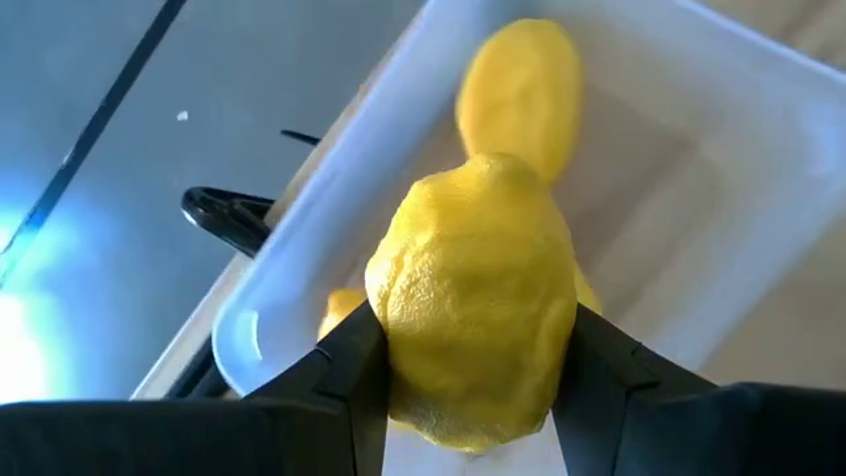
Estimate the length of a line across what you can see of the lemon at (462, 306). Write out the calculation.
True span ≈ 3.8 cm
Endpoints: (381, 322), (574, 284)
Apparent span = √((574 − 381)² + (322 − 284)²) = 197 px
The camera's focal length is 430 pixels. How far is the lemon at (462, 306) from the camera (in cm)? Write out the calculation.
Depth = focal length × true span / apparent span = 430 × 3.8 / 197 = 8.3 cm
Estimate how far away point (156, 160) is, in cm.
133.3
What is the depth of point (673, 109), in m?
0.176
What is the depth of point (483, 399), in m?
0.083
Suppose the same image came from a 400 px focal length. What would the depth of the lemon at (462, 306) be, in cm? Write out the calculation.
Depth = focal length × true span / apparent span = 400 × 3.8 / 197 = 7.7 cm
